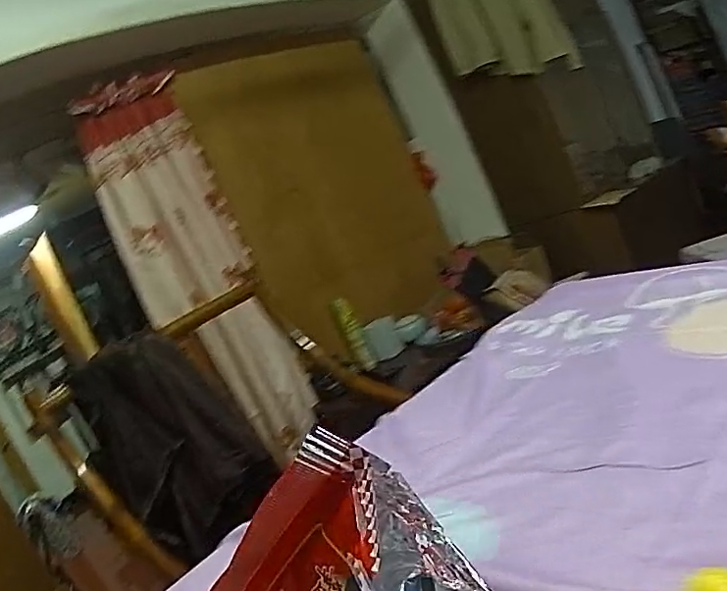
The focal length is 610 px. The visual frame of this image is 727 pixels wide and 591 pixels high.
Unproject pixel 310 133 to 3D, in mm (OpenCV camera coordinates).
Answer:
(-218, -681, 2449)

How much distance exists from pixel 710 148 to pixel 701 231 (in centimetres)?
60.7

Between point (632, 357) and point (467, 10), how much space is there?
216.5cm

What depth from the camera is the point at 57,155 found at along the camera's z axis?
2835 millimetres

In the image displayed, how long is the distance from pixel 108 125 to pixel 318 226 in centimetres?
90.1

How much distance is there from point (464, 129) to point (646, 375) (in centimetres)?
228.4

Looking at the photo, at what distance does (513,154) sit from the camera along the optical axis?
2.545 meters

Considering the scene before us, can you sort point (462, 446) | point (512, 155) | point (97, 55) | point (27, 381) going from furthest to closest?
point (27, 381), point (512, 155), point (97, 55), point (462, 446)

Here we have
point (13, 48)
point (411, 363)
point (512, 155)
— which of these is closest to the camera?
point (13, 48)

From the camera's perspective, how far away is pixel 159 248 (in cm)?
189.5

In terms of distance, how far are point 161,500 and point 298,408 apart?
1.130 metres

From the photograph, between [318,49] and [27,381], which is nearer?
[318,49]

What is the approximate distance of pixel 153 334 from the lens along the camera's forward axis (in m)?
1.103

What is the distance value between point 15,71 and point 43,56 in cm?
9.6

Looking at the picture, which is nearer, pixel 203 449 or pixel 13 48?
pixel 203 449

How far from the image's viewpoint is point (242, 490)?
3.513ft

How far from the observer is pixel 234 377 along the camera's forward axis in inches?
78.54

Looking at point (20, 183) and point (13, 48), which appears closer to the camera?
point (13, 48)

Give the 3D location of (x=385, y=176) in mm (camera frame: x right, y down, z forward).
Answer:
(91, -536, 2674)

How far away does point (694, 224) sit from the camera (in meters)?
2.836

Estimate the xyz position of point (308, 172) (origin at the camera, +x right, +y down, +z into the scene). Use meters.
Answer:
(-0.219, -0.500, 2.397)

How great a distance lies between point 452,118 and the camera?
2.667 metres

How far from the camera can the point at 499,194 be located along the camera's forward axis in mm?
2657
